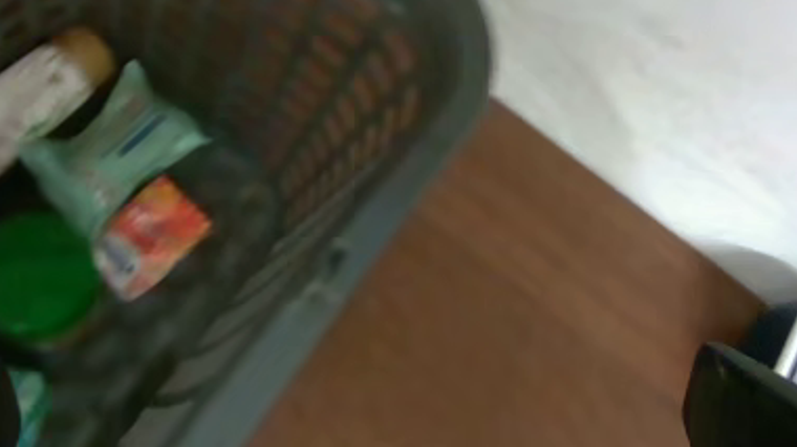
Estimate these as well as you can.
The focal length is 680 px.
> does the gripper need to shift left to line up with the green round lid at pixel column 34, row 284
yes
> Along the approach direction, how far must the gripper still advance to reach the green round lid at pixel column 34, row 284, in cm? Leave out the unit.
22.8
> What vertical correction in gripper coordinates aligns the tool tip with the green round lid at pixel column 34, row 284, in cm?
down: 15.9
